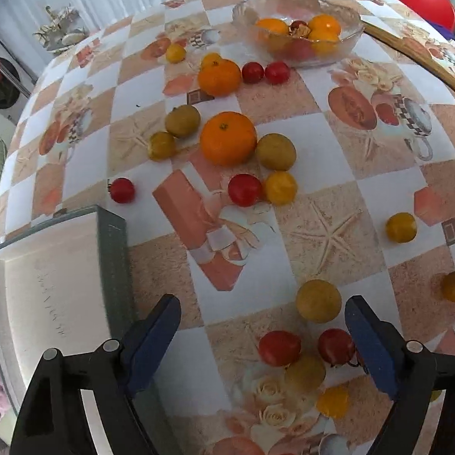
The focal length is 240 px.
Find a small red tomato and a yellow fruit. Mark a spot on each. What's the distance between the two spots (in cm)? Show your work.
Small red tomato: pixel (245, 189), depth: about 14.4 cm
Yellow fruit: pixel (317, 300), depth: about 12.7 cm
Difference in the image plane: about 7.6 cm
Depth difference = 14.4 - 12.7 = 1.7 cm
Distance = sqrt(difference in the image plane^2 + depth difference^2) = sqrt(7.6^2 + 1.7^2) = 7.8 cm
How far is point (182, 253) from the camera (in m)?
0.15
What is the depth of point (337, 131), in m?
0.17
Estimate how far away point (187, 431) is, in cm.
12.4
